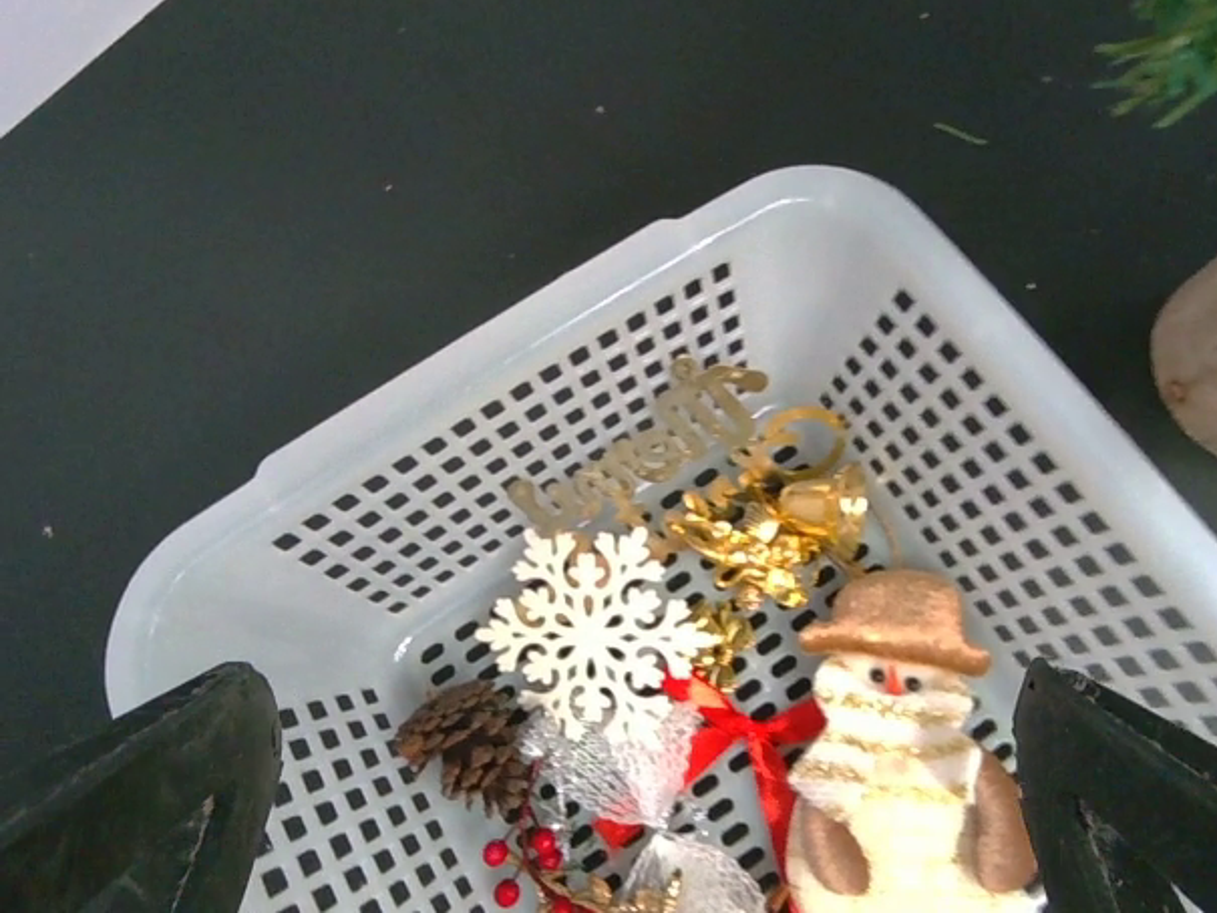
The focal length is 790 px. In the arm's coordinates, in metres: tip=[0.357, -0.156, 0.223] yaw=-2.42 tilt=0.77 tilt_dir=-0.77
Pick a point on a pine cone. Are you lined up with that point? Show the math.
Pine cone: pixel (467, 722)
Going straight down, the gripper lands at: (698, 704)
Gap right in the picture ≈ -0.075 m
Gap up in the picture ≈ -0.007 m
Picture right, in the arm's axes = (cos(yaw), sin(yaw)) = (cos(-2.42), sin(-2.42)) = (-0.751, -0.661)
Picture up, in the arm's axes = (-sin(yaw), cos(yaw)) = (0.661, -0.751)
Move = gap right · picture right + gap up · picture up = -0.075 · (-0.751, -0.661) + (-0.007) · (0.661, -0.751) = (0.052, 0.055) m
Goal = tip + move = (0.357, -0.156) + (0.052, 0.055) = (0.409, -0.101) m
Length of the move = √(0.052² + 0.055²) = 0.076 m
Lined up (within 0.02 m)? 0.076 ≥ 0.02, so no
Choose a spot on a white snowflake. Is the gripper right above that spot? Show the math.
White snowflake: pixel (592, 636)
Going straight down, the gripper lands at: (698, 704)
Gap right in the picture ≈ -0.036 m
Gap up in the picture ≈ 0.022 m
Picture right, in the arm's axes = (cos(yaw), sin(yaw)) = (cos(-2.42), sin(-2.42)) = (-0.751, -0.661)
Picture up, in the arm's axes = (-sin(yaw), cos(yaw)) = (0.661, -0.751)
Move = gap right · picture right + gap up · picture up = -0.036 · (-0.751, -0.661) + 0.022 · (0.661, -0.751) = (0.042, 0.007) m
Goal = tip + move = (0.357, -0.156) + (0.042, 0.007) = (0.399, -0.149) m
Length of the move = √(0.042² + 0.007²) = 0.043 m
Lined up (within 0.02 m)? 0.043 ≥ 0.02, so no
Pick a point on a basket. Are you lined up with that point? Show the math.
Basket: pixel (351, 570)
Going straight down, the gripper lands at: (698, 704)
Gap right in the picture ≈ -0.112 m
Gap up in the picture ≈ 0.041 m
Picture right, in the arm's axes = (cos(yaw), sin(yaw)) = (cos(-2.42), sin(-2.42)) = (-0.751, -0.661)
Picture up, in the arm's axes = (-sin(yaw), cos(yaw)) = (0.661, -0.751)
Move = gap right · picture right + gap up · picture up = -0.112 · (-0.751, -0.661) + 0.041 · (0.661, -0.751) = (0.111, 0.043) m
Goal = tip + move = (0.357, -0.156) + (0.111, 0.043) = (0.468, -0.113) m
Length of the move = √(0.111² + 0.043²) = 0.119 m
Lined up (within 0.02 m)? 0.119 ≥ 0.02, so no
